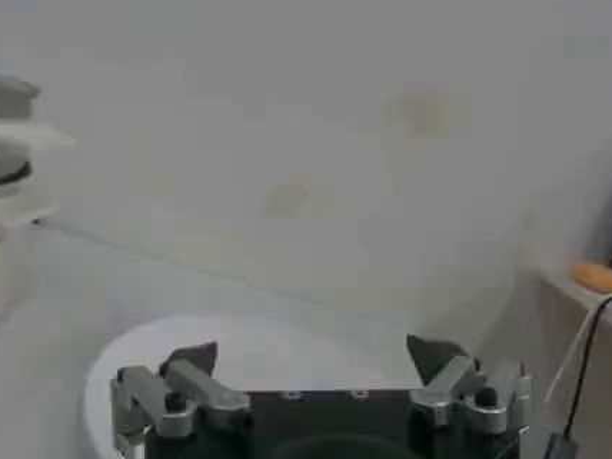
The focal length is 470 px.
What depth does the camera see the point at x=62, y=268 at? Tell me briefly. Along the camera's viewing axis, the point at x=62, y=268 is 585 millimeters out.
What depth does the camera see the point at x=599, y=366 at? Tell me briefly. Along the camera's viewing axis, the point at x=599, y=366 is 543 millimeters out.
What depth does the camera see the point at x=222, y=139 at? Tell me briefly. Along the camera's viewing axis, the point at x=222, y=139 is 670 millimeters out.
